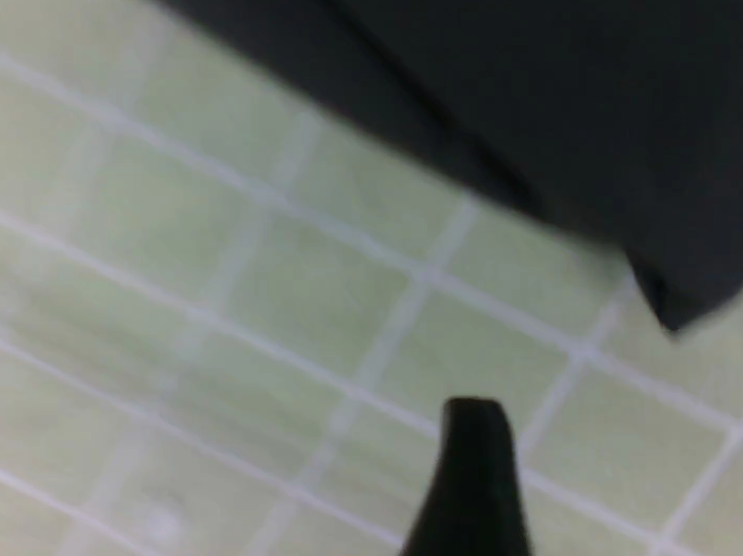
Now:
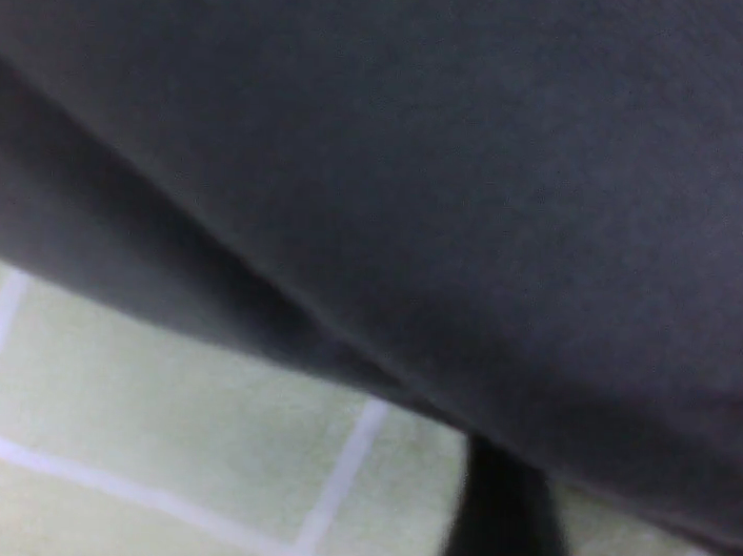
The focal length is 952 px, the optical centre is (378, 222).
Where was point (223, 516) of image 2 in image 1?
[378, 225]
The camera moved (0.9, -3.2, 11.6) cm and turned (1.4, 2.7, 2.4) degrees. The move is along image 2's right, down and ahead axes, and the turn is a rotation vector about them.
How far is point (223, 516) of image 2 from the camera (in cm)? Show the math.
In image 1: (378, 225)
Lens distortion: small
Corrected for the turn = (378, 225) rotated by (-1.4, -2.7, -2.4) degrees = (334, 249)
Disparity in y = 249 - 516 = -267 px
Pixels from centre = 249 - 222 = 27 px
Depth = (focal length * move down - pixels from centre * move ahead) / disparity = (952 * (-3.2) - 27 * 11.6) / (-267) = (-3046.4 - 313.2) / (-267) = -3359.6 / (-267) = 12.6 cm
